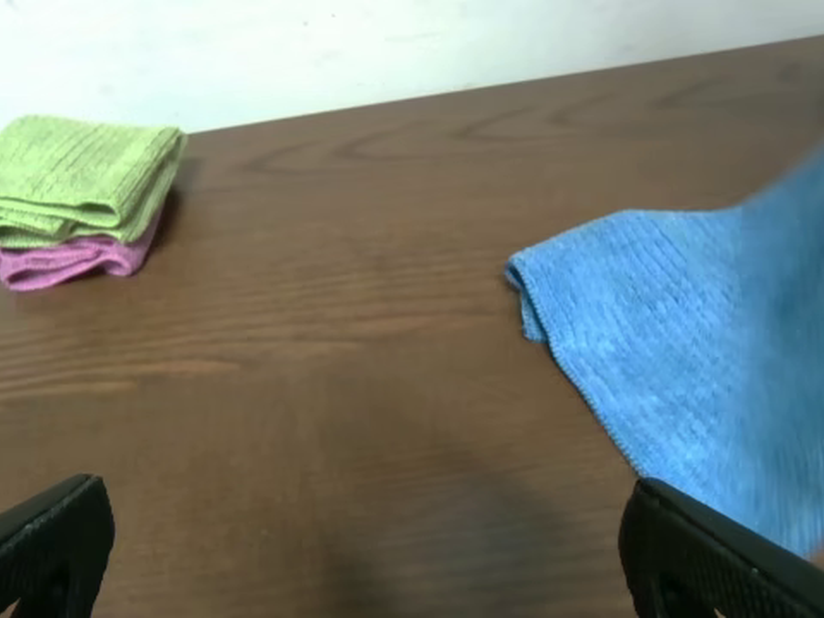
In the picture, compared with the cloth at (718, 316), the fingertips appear lower.
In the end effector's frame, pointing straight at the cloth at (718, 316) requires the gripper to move down.
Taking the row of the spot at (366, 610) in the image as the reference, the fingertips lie above it.
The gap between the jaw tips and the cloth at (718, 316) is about 302 mm.
